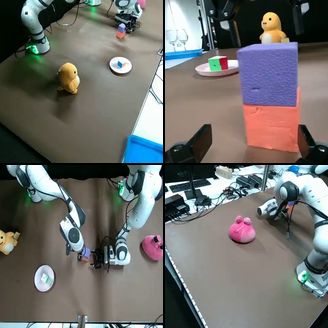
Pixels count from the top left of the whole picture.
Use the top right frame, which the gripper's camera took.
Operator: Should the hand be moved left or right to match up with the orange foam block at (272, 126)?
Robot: Right.
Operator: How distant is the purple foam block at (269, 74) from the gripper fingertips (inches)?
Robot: 2.3 inches.
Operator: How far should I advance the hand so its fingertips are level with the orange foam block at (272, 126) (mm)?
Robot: 12 millimetres.
